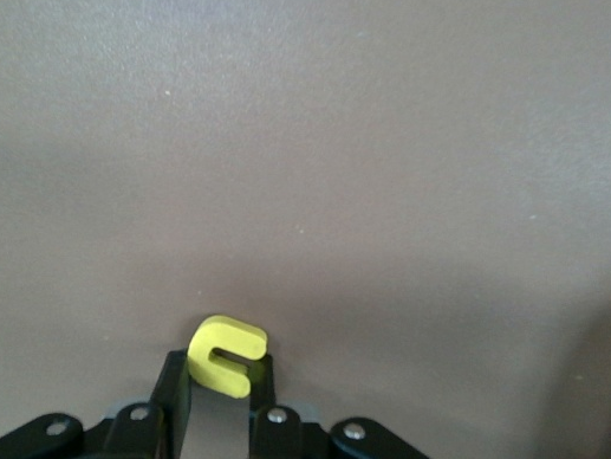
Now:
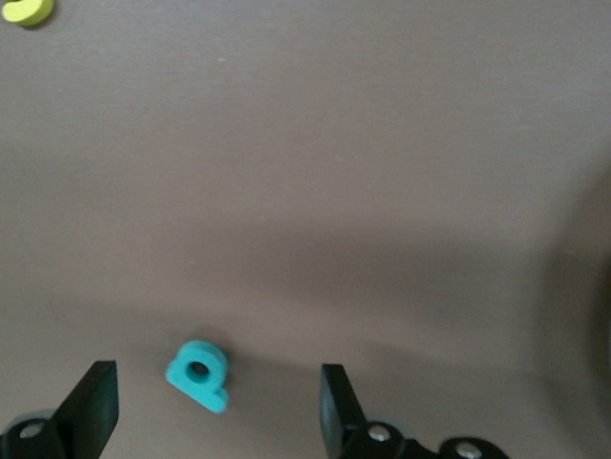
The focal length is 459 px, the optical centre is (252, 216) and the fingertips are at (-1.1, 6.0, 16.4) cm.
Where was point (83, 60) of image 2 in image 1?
out of view
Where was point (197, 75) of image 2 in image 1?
[136, 108]
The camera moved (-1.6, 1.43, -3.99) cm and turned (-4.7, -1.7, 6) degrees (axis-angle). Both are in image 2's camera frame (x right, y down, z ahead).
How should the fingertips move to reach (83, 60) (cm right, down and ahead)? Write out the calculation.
Same point in image 1: out of view, so can't triangulate
Depth: about 19.6 cm
Right of the camera = (x - centre x) * depth / focal length = (83 - 252) * 19.6 / 459 = -7.2 cm
Down from the camera = (y - centre y) * depth / focal length = (60 - 216) * 19.6 / 459 = -6.7 cm
From the fingertips = (right, down, depth) - fingertips = (-7.2, -6.7, 19.6) - (-1.1, 6.0, 16.4) = (-6.1, -12.7, 3.2) cm
Would closing now pinch that exact spot? no
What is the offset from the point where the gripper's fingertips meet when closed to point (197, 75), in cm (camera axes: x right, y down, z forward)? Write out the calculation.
Same point in image 1: (136, 108)
Lens distortion: small
Without the rotation = (136, 108) rotated by (4.7, 1.7, -6) degrees = (135, 81)
Disparity in x = 135 - 197 = -62 px
Pixels from centre = 135 - 252 = -117 px
Depth = (focal length * move right - pixels from centre * move ahead) / disparity = (459 * (-1.6) - (-117) * (-3.99)) / (-62) = (-734.4 - 466.83) / (-62) = -1201.23 / (-62) = 19.4 cm
Right of the camera = (x - centre x) * depth / focal length = (197 - 252) * 19.4 / 459 = -2.3 cm
Down from the camera = (y - centre y) * depth / focal length = (75 - 216) * 19.4 / 459 = -6.0 cm
From the fingertips = (right, down, depth) - fingertips = (-2.3, -6.0, 19.4) - (-1.1, 6.0, 16.4) = (-1.2, -12.0, 3.0) cm
Would closing now pinch that exact spot? no
